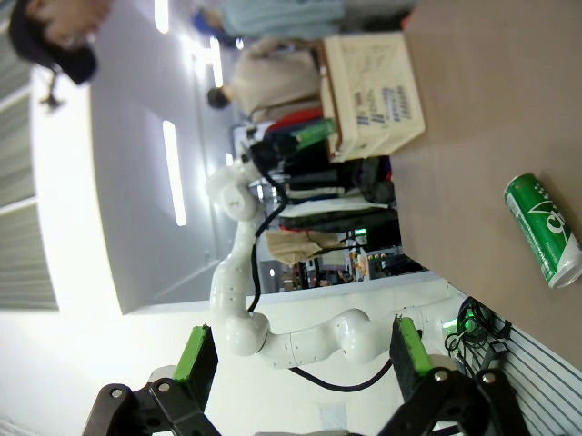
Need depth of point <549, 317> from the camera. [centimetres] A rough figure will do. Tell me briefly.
Point <549, 317> is at a depth of 32cm.
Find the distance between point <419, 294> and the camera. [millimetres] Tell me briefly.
Point <419, 294> sits 1594mm from the camera.
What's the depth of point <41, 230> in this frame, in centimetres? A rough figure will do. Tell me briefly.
The distance between the lens and point <41, 230> is 186cm.
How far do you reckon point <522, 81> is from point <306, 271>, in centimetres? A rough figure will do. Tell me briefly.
Measured in 3D, the distance from point <522, 81> to point <306, 271> is 295cm.
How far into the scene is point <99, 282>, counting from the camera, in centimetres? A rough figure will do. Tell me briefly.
Looking through the camera, point <99, 282> is about 179cm away.
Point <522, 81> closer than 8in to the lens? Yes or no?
no
